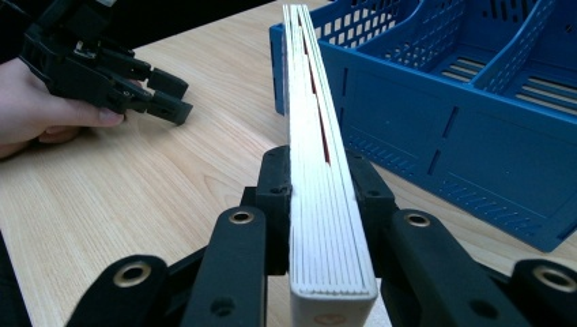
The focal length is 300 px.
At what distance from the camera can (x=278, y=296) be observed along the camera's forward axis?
0.180m

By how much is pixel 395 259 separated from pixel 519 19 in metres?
0.401

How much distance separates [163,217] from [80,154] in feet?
0.433

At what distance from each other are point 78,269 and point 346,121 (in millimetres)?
226

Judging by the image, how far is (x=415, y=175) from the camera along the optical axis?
231mm

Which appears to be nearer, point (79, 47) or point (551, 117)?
point (551, 117)

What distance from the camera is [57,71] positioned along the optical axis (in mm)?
236

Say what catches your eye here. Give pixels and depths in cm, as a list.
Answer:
- rack (441, 123): 19.4 cm
- book (309, 102): 13.1 cm

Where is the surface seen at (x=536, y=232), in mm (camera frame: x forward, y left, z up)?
(187, -159, -44)

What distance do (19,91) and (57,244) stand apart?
13.8 centimetres

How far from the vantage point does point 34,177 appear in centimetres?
26.6

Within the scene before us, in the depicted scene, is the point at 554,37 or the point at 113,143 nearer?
the point at 113,143

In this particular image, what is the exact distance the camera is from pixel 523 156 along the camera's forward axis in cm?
16.9

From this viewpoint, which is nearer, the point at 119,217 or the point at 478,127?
the point at 478,127

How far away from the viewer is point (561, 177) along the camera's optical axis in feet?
0.532

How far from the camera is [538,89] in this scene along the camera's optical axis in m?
0.327

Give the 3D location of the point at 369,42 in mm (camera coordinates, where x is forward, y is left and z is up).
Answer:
(230, -63, 94)

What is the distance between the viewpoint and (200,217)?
0.737ft
